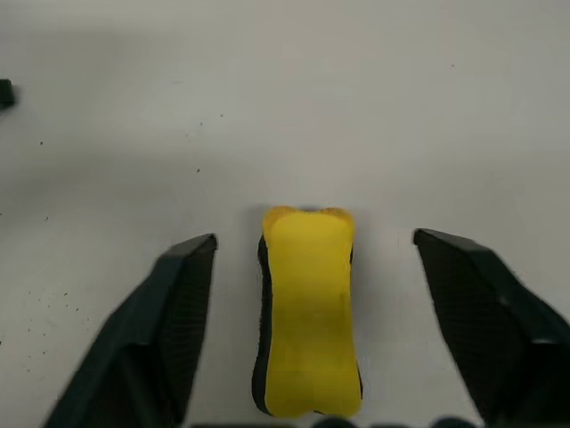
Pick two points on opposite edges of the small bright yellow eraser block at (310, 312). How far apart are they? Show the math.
Real size ≈ 3.4 cm
Opposite edges: (261, 312), (351, 312)
Size in pixels = 351 - 261 = 90 px
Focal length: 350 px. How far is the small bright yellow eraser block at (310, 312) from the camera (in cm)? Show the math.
Distance = focal length * real size / size in pixels = 350 * 3.4 / 90 = 13.2 cm
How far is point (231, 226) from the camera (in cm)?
15.3
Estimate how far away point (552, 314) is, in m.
0.064
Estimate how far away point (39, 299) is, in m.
0.135
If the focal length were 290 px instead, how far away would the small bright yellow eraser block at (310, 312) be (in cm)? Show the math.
Distance = focal length * real size / size in pixels = 290 * 3.4 / 90 = 11.0 cm
